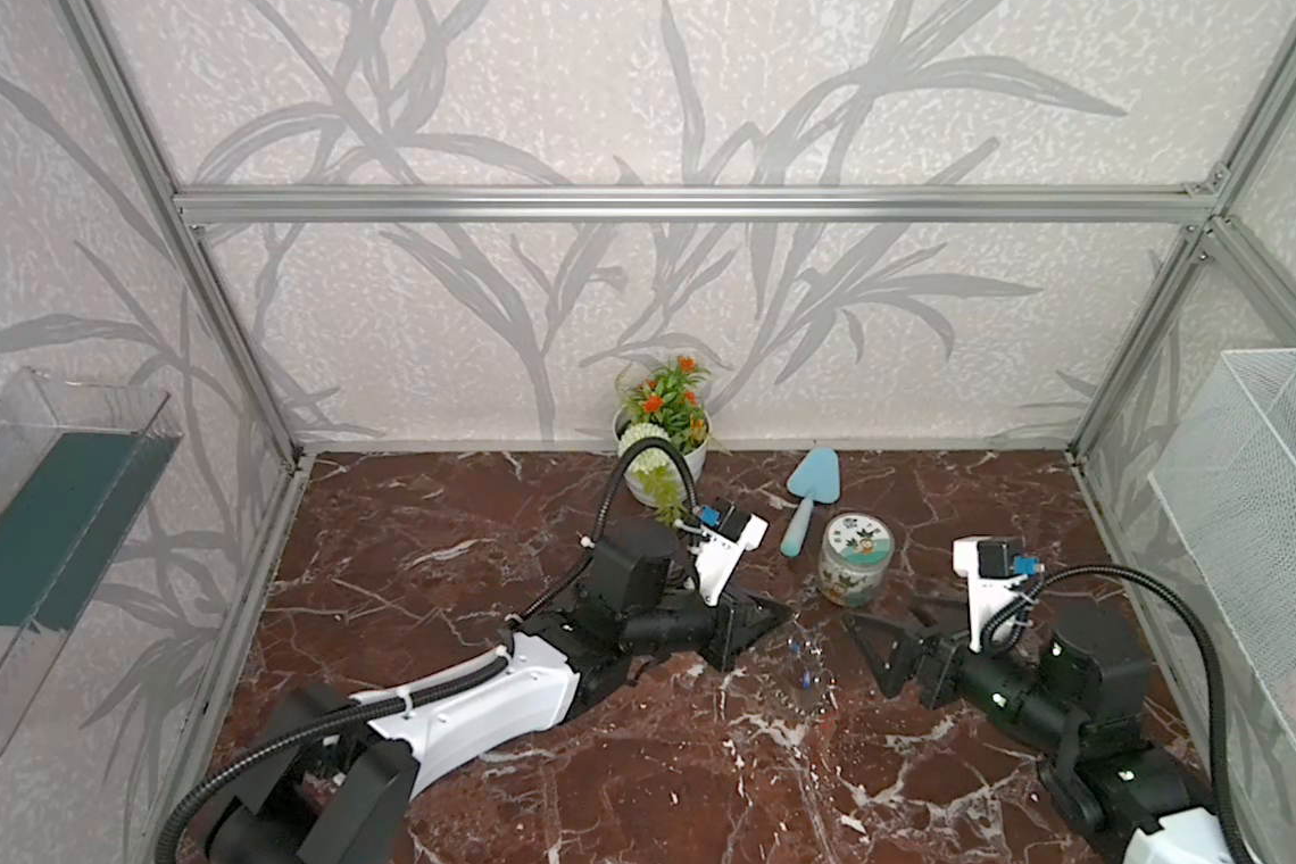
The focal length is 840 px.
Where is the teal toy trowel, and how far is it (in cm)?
(817, 476), 119.4 cm
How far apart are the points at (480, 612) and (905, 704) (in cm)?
52.9
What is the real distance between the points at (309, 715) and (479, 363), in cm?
77.0
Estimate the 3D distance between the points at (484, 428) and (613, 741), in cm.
54.4
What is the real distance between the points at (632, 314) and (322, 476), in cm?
51.1
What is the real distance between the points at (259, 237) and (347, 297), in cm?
12.0
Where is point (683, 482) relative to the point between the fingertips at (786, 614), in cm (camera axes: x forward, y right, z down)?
-6.7, -10.3, -12.6
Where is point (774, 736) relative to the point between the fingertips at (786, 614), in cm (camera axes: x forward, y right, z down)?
12.6, 0.7, 15.2
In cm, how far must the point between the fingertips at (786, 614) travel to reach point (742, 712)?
20.0
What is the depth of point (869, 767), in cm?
92.8
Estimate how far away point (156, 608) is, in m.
0.97
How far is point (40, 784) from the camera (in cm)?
78.5
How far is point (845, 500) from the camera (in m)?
1.18
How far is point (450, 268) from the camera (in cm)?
105.9
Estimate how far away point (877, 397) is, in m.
1.23
